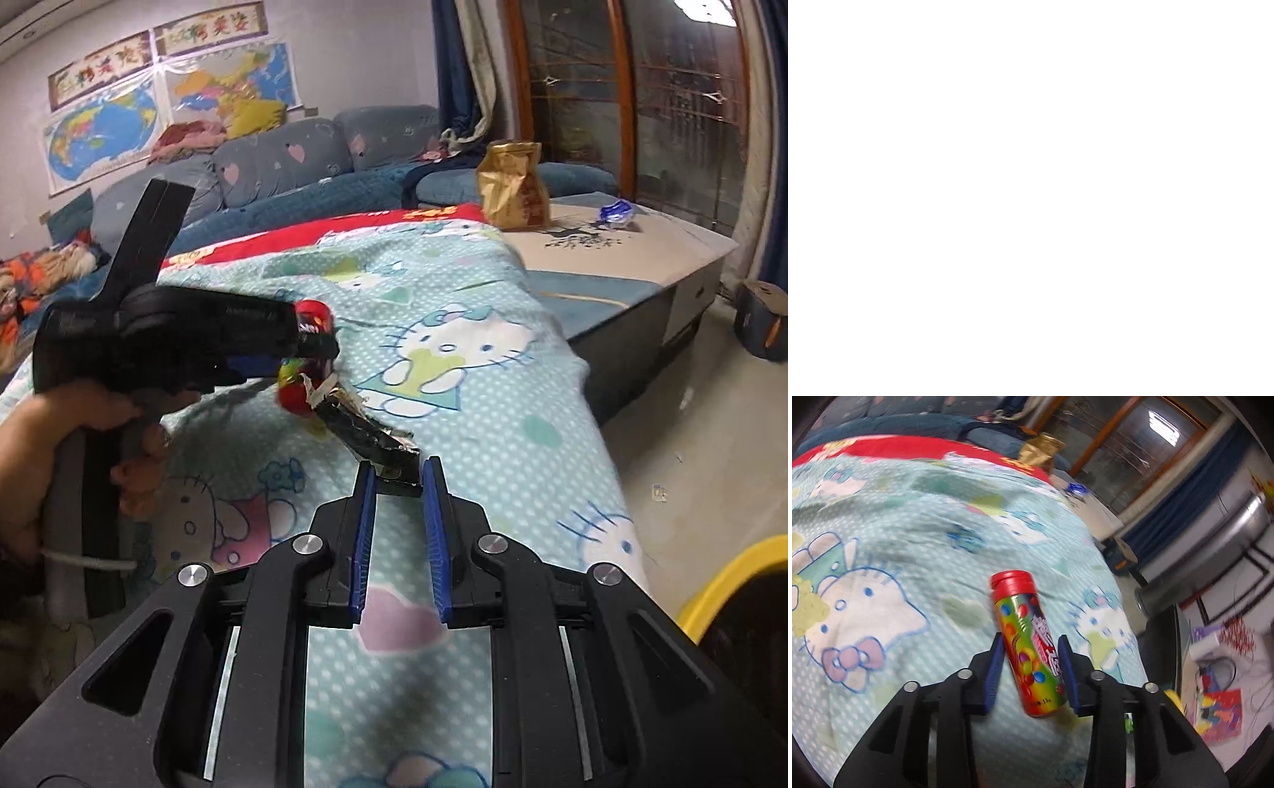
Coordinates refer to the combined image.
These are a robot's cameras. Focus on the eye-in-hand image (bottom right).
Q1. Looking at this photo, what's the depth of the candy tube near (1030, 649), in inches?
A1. 4.1in

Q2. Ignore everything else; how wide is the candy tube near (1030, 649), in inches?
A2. 1.2in

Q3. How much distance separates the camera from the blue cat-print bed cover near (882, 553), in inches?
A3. 3.5in

